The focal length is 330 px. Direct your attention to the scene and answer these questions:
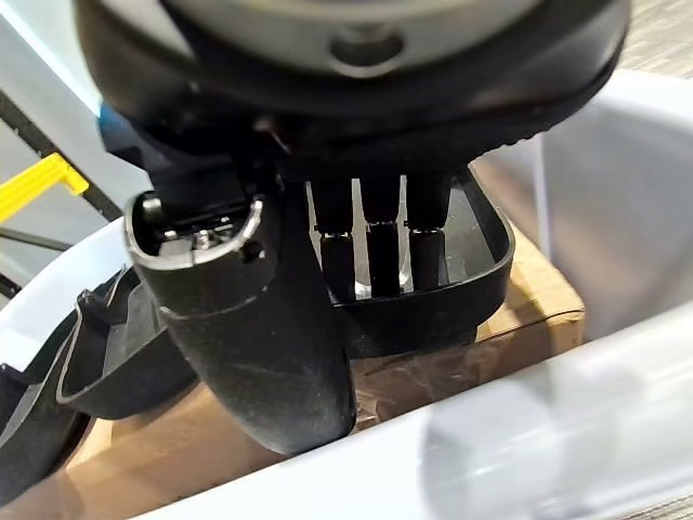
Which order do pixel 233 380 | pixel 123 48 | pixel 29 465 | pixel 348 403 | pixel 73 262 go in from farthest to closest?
pixel 73 262, pixel 29 465, pixel 348 403, pixel 233 380, pixel 123 48

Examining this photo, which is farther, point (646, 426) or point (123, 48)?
point (646, 426)

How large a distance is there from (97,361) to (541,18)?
12.44 inches

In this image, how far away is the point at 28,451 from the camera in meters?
0.229

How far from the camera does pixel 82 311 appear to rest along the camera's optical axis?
0.266m

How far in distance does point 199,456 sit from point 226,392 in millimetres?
216

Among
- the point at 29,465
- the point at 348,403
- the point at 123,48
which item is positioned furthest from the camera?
the point at 29,465

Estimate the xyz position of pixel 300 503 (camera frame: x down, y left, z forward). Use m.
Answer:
(0.065, 0.013, 0.091)

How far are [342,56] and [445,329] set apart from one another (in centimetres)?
9.7

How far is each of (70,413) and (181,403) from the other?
10.5 cm

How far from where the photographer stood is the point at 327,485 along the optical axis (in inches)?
3.63

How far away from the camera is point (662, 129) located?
0.118 meters

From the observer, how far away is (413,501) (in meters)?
0.085

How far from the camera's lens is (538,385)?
9.1 cm

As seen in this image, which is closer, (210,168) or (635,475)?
(210,168)

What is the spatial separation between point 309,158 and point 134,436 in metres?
0.255

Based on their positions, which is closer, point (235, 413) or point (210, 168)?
point (210, 168)

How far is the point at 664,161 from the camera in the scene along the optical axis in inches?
4.77

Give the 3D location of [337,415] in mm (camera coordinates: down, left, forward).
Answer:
(42, 2, 95)

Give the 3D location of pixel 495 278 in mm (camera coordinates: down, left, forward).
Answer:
(3, -52, 115)

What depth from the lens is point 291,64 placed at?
0.046 m

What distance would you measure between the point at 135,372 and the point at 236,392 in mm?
164

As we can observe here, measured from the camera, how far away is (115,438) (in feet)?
0.761
